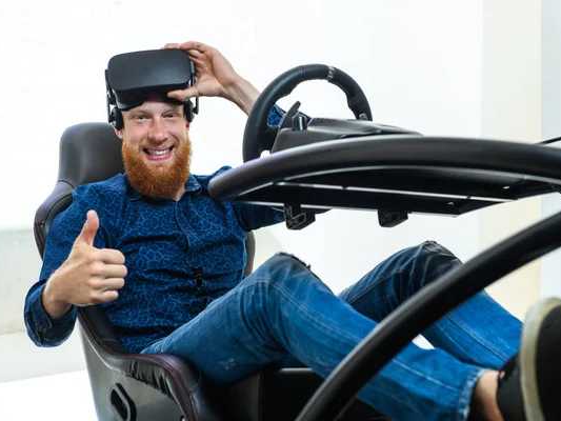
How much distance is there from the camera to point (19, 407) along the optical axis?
296cm

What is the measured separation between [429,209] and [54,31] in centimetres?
301

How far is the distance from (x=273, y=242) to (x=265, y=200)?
3.26 m

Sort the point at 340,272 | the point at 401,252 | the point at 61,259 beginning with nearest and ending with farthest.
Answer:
the point at 401,252
the point at 61,259
the point at 340,272

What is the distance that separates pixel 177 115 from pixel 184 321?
555mm

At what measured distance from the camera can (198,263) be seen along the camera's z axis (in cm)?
184

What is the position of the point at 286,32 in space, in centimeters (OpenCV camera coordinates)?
(3, -97, 435)

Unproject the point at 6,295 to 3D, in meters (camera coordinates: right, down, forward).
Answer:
(-1.25, 0.39, 3.66)

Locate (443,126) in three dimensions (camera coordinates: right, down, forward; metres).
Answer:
(0.80, -0.41, 3.95)

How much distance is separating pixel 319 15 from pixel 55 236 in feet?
10.0

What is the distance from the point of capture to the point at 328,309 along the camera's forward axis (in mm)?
1096

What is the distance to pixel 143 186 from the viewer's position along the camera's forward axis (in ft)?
6.29

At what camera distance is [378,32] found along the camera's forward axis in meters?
4.20

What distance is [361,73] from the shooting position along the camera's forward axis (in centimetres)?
432

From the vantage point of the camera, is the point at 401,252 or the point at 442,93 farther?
the point at 442,93

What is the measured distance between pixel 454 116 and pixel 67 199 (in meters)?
2.48

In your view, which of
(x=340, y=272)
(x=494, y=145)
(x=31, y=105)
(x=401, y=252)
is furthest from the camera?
(x=340, y=272)

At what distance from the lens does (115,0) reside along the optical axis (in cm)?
384

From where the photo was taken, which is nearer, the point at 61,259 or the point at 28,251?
the point at 61,259

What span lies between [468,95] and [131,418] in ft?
9.08

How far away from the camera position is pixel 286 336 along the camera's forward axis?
117 centimetres

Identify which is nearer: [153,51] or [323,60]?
[153,51]

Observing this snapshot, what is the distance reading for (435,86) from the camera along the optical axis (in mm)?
3972
